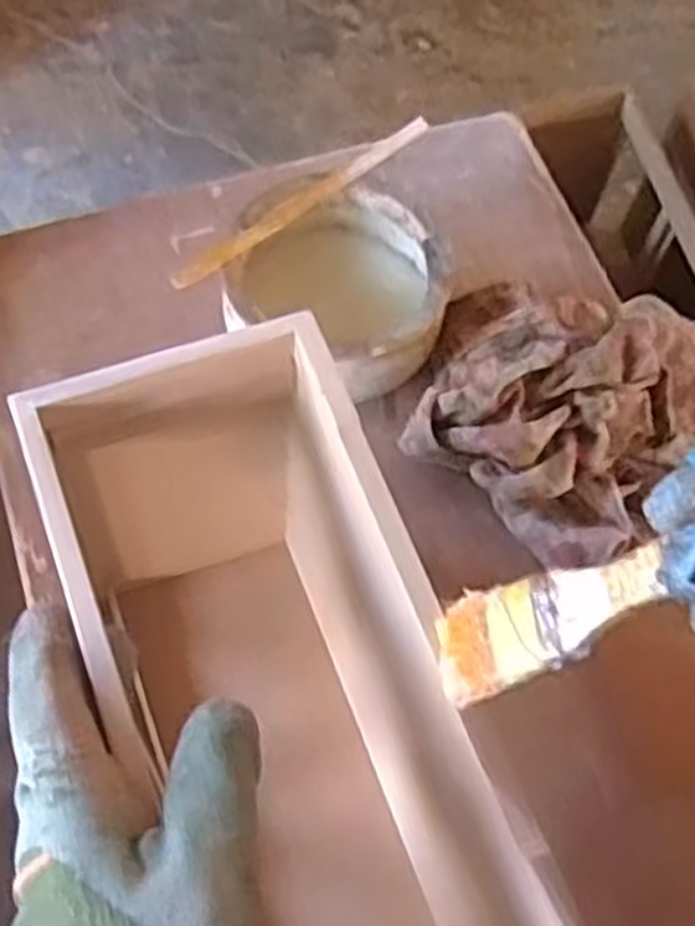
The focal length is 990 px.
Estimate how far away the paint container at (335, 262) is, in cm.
60.3
